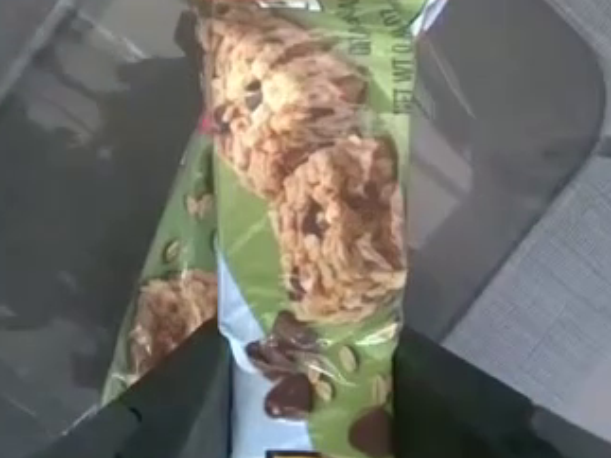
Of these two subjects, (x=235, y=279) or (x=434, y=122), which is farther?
(x=434, y=122)

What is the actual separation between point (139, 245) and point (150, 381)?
0.202 feet

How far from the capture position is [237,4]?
3.51 inches

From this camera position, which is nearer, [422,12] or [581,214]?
[422,12]

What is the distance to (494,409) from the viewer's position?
0.073m

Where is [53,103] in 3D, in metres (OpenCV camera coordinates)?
(-0.052, -0.026, 0.123)

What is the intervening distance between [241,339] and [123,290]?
0.051m

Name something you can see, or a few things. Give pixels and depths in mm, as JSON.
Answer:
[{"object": "brown-green-red granola bar", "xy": [316, 192], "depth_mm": 89}]

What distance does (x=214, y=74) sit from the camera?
0.091m

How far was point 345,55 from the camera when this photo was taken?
8.9 cm

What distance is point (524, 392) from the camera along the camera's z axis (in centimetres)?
16.5

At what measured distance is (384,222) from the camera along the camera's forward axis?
9.0cm

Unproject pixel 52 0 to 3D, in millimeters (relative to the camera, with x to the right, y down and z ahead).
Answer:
(-50, -45, 118)

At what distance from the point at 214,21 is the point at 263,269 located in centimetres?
3.7

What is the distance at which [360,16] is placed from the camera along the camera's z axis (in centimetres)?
8.9

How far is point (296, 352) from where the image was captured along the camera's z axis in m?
0.092

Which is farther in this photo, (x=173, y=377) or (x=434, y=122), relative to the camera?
(x=434, y=122)
